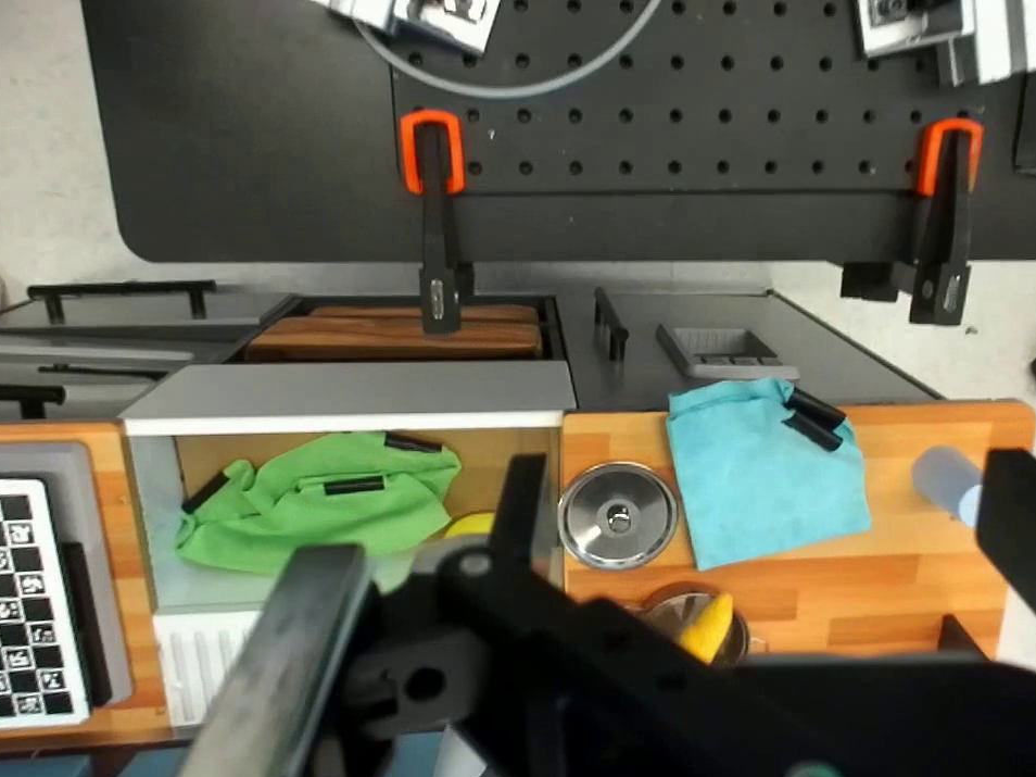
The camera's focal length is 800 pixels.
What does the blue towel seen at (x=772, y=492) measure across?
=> 15.3 cm
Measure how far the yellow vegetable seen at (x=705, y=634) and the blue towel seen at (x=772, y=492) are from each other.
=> 12.9 cm
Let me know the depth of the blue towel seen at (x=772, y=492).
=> 67.2 cm
